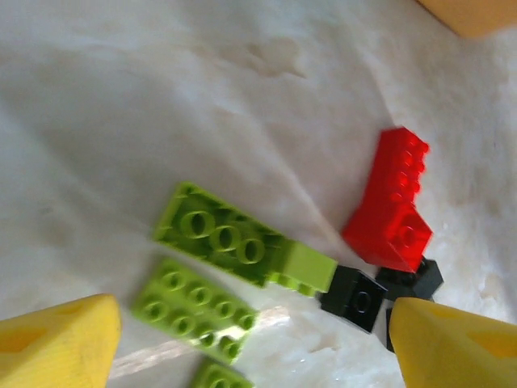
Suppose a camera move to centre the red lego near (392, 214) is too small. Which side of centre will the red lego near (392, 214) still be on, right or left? right
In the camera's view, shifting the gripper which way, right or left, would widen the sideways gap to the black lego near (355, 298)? left
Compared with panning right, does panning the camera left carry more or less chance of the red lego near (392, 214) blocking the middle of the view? less
